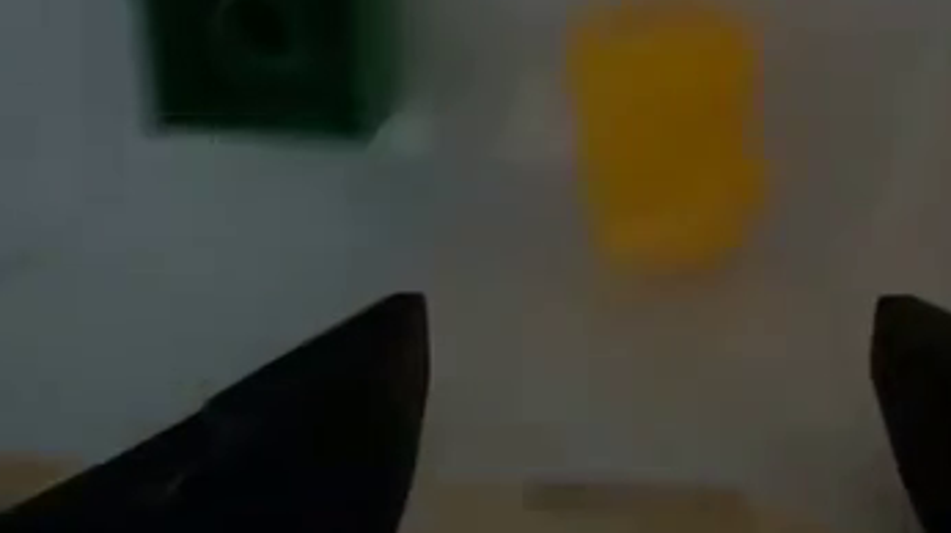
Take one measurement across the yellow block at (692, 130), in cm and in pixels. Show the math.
Real size ≈ 2.5 cm
Opposite edges: (575, 136), (762, 127)
Size in pixels = sqrt((762 - 575)^2 + (136 - 127)^2) = 187 px
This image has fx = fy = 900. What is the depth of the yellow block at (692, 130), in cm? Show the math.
Distance = focal length * real size / size in pixels = 900 * 2.5 / 187 = 12.0 cm
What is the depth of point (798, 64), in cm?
14.6
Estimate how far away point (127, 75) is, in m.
0.149
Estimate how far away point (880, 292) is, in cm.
15.9
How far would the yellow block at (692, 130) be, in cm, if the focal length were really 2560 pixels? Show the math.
Distance = focal length * real size / size in pixels = 2560 * 2.5 / 187 = 34.2 cm
